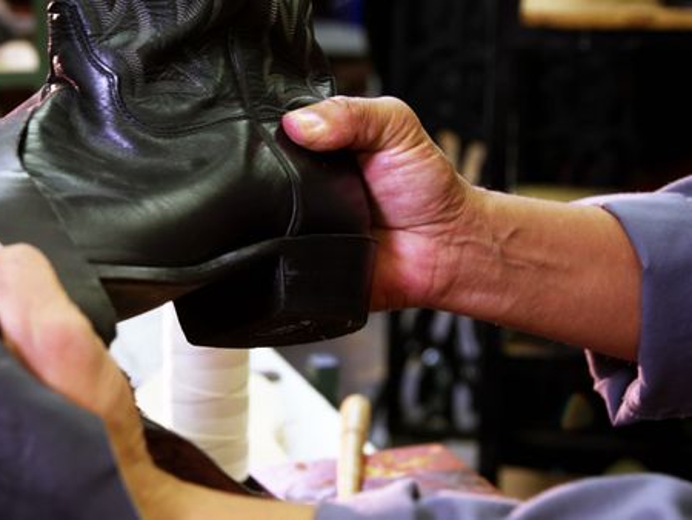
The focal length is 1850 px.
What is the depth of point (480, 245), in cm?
137.3
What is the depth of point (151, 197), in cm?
112.4
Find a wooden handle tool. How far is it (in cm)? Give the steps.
Pixel: (352, 445)
Edges: (348, 497), (357, 394)
Size in pixels = √((357 - 348)² + (497 - 394)²) = 103 px
Physical size ≈ 8.5 cm
Depth = focal length · physical size / size in pixels = 1850 · 8.5 / 103 = 152.7 cm
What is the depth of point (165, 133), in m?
1.159
